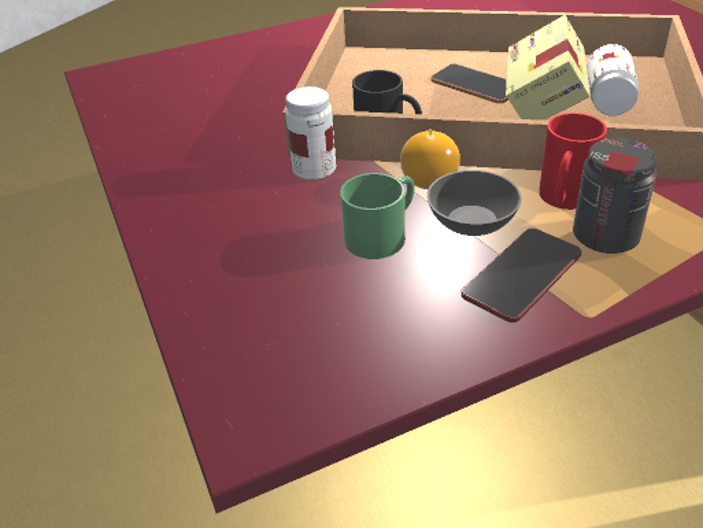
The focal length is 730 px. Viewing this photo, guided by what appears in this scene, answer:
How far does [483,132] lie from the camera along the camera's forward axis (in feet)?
3.301

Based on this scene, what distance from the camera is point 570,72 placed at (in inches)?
41.00

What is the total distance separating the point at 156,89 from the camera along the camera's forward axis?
50.78 inches

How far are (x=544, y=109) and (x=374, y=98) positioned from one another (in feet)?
0.858

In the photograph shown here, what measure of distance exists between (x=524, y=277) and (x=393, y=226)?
0.543ft

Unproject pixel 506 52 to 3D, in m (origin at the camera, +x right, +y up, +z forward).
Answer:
(0.284, 0.387, 1.324)

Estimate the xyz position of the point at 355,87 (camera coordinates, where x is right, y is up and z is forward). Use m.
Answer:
(0.006, 0.256, 1.052)

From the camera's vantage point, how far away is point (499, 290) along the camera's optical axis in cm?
83.2

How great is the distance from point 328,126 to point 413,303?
0.988 feet

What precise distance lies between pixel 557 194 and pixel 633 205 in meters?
0.104

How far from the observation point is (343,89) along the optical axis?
1246 millimetres

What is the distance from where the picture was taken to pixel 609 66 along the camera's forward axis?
110.6 cm

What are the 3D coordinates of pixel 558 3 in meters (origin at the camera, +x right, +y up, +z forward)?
(0.431, 0.542, 1.499)

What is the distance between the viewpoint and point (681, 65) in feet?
3.751

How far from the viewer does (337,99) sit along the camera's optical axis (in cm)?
122.0

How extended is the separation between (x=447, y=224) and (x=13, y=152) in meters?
2.056

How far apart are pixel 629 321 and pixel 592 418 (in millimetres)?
789

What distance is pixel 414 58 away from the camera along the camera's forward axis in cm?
132.7
